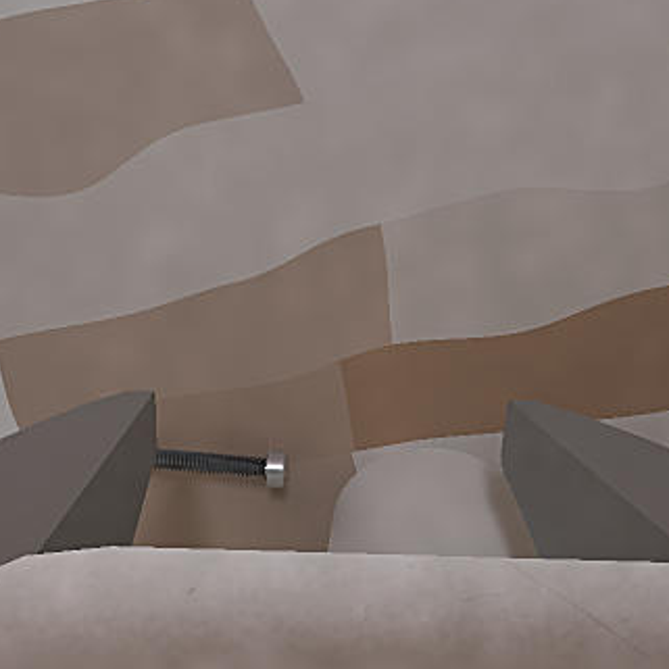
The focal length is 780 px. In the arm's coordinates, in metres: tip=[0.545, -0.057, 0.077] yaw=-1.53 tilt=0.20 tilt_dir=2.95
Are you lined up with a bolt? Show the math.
Bolt: pixel (224, 463)
Spot straight below the gripper: (330, 342)
Error right in the image ≈ -0.025 m
Error up in the image ≈ -0.034 m
Image right, in the arm's axes = (cos(yaw), sin(yaw)) = (cos(-1.53), sin(-1.53)) = (0.041, -0.999)
Image up, in the arm's axes = (-sin(yaw), cos(yaw)) = (0.999, 0.041)
Move = error right × image right + error up × image up = -0.025 × (0.041, -0.999) + (-0.034) × (0.999, 0.041) = (-0.035, 0.024) m
Goal = tip + move = (0.545, -0.057) + (-0.035, 0.024) = (0.510, -0.033) m
Length of the move = √((-0.035)² + 0.024²) = 0.042 m
Lined up (within 0.02 m)? 0.042 ≥ 0.02, so no
